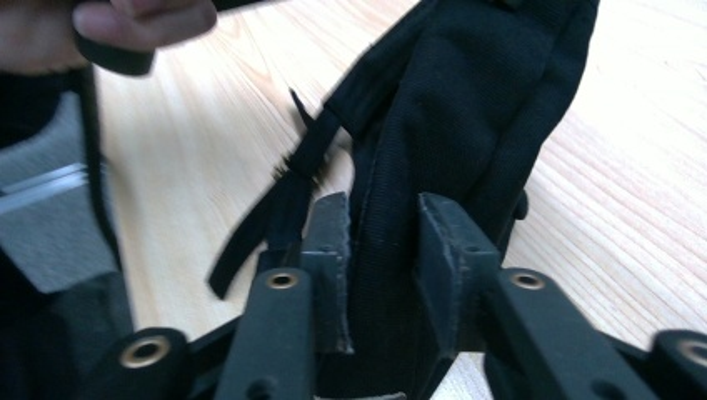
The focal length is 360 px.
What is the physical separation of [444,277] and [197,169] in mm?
197

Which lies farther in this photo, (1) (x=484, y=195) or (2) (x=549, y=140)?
(2) (x=549, y=140)

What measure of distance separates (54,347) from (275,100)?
0.786 feet

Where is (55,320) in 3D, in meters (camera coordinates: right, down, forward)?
(-0.226, 0.093, 0.274)

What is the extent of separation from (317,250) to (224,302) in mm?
118

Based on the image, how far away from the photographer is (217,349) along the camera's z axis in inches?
2.43

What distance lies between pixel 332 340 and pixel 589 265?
158 millimetres

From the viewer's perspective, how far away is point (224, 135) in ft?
0.82

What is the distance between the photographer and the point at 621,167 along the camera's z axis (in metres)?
0.22

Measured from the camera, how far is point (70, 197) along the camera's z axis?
104.9 cm

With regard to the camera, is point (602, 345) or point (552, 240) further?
point (552, 240)

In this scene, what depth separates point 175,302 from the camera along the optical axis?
171mm

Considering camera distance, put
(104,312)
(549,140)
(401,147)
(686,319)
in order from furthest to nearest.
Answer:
(104,312) > (549,140) > (686,319) > (401,147)

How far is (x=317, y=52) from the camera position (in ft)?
1.03

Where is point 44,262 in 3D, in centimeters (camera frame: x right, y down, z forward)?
(-78.2, 16.0, 91.1)

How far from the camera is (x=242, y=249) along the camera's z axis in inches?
7.40

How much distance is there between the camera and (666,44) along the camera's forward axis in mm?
311

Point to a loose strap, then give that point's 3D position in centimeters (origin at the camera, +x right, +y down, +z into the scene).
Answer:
(275, 207), at (-4.3, 0.4, 20.4)
